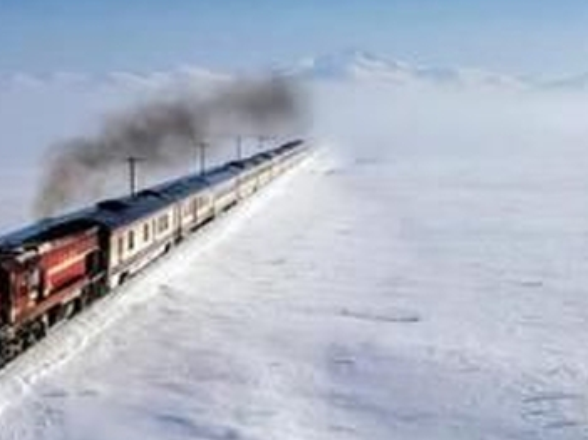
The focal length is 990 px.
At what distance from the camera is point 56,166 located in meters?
55.7

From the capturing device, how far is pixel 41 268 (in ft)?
88.8

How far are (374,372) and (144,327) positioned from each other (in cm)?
828

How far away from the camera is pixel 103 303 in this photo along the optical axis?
3373 centimetres

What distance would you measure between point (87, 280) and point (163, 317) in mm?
3132

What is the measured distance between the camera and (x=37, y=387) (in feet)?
81.9

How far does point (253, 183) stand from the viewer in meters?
75.6

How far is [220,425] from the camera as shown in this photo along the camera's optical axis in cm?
2294

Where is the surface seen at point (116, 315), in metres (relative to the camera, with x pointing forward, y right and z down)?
(32.96, -6.00, 3.25)

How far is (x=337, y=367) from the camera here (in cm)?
2875

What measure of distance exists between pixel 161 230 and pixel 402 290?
1047cm

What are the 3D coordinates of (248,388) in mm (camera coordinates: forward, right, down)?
(26134, -1216, 4480)

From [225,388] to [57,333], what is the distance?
632 cm

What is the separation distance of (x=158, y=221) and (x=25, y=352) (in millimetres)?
14921

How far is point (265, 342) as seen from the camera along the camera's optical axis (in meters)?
31.1

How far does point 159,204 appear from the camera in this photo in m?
43.5

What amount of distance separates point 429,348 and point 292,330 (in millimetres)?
4672

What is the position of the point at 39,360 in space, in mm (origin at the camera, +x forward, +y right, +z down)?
(26721, -7048, 3922)
